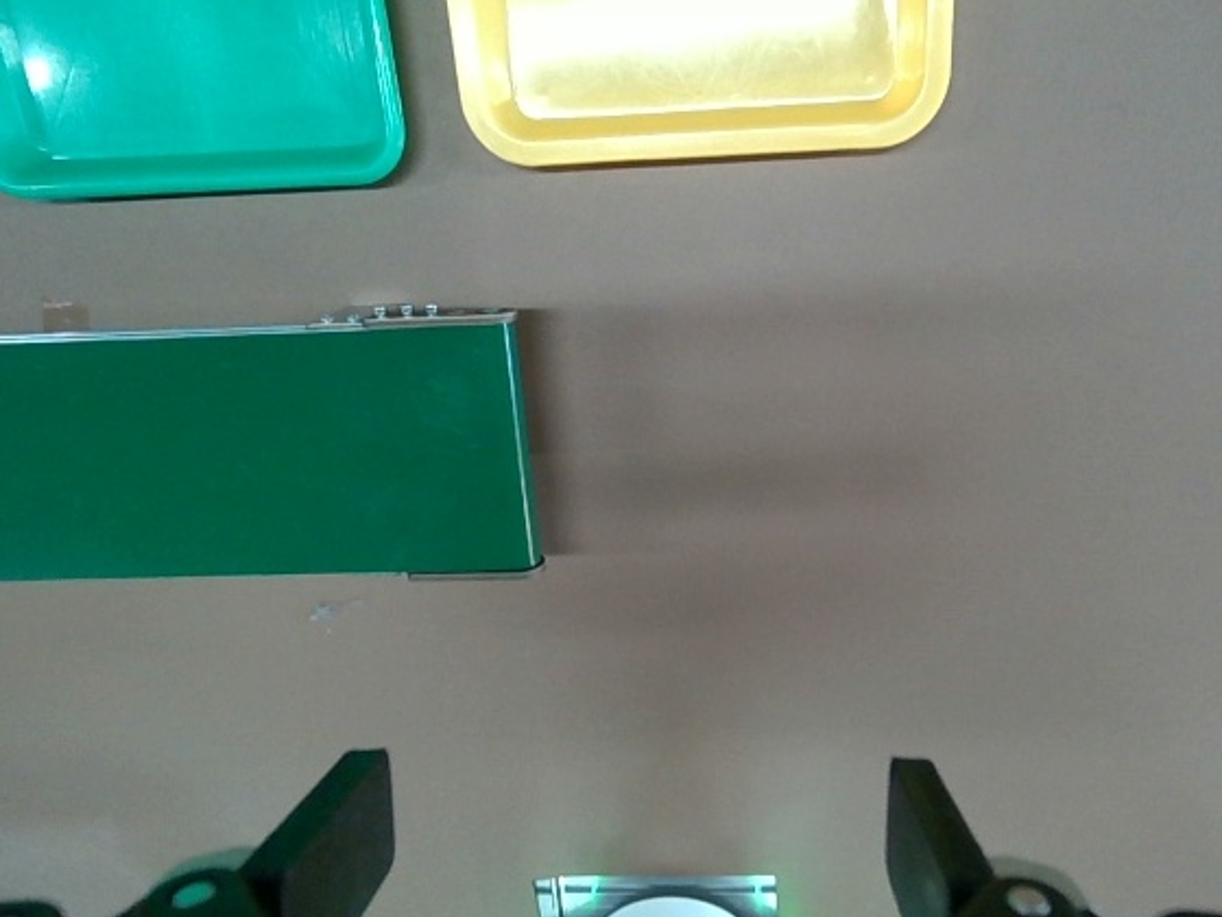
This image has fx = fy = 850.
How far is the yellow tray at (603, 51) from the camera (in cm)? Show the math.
Actual size ≈ 26.4 cm
Edge pixels: (457, 53), (950, 53)
Size in pixels = 950 − 457 = 493 px
Depth = focal length × actual size ÷ size in pixels = 850 × 26.4 ÷ 493 = 45.5 cm
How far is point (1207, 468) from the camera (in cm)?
54.9
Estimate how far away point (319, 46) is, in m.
0.475
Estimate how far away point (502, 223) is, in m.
0.507
